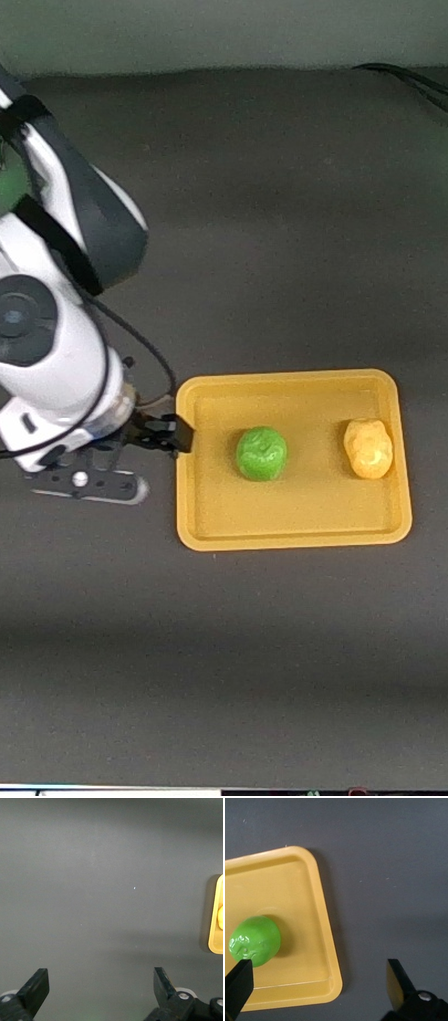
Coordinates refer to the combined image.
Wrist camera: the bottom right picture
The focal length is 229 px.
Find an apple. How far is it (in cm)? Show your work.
Position in the image: (255, 940)
Edges: (236, 960), (274, 922)
Apparent size = √((274 - 236)² + (960 - 922)²) = 54 px
Actual size ≈ 8.0 cm
Distance = focal length × actual size / apparent size = 229 × 8.0 / 54 = 33.9 cm
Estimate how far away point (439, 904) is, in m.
0.36
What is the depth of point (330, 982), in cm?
38.5
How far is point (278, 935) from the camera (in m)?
0.38
